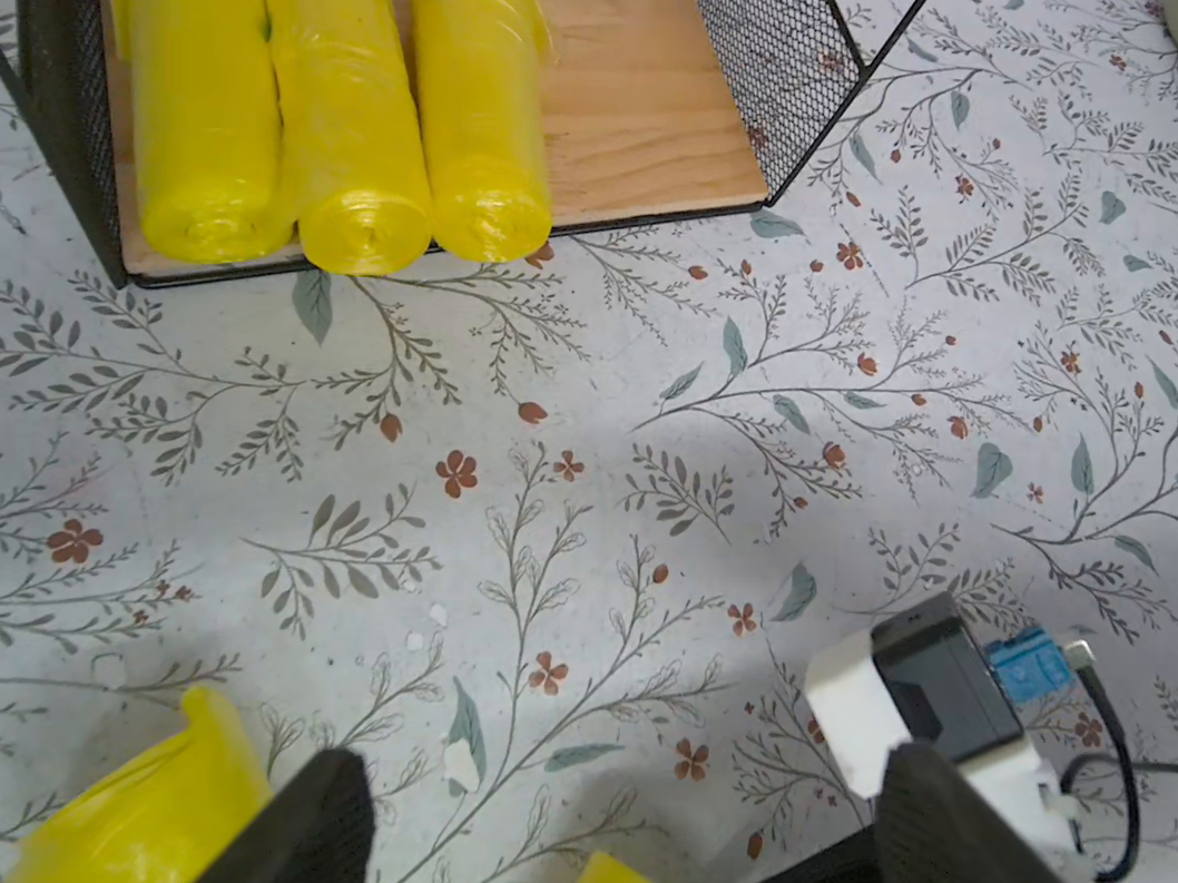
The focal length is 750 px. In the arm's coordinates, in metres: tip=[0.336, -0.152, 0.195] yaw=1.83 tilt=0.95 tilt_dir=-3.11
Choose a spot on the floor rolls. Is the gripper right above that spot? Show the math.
Floor rolls: at (137, 845)
Going straight down, the gripper lands at: (482, 760)
Gap right in the image: about -0.088 m
Gap up in the image: about -0.016 m
Image right, in the arm's axes = (cos(yaw), sin(yaw)) = (cos(1.83), sin(1.83)) = (-0.256, 0.967)
Image up, in the arm's axes = (-sin(yaw), cos(yaw)) = (-0.967, -0.256)
Move = gap right * image right + gap up * image up = -0.088 * (-0.256, 0.967) + (-0.016) * (-0.967, -0.256) = (0.038, -0.081) m
Goal = tip + move = (0.336, -0.152) + (0.038, -0.081) = (0.374, -0.233) m
Length of the move = sqrt(0.038^2 + (-0.081)^2) = 0.089 m
Lined up (within 0.02 m)? 0.089 >= 0.02, so no
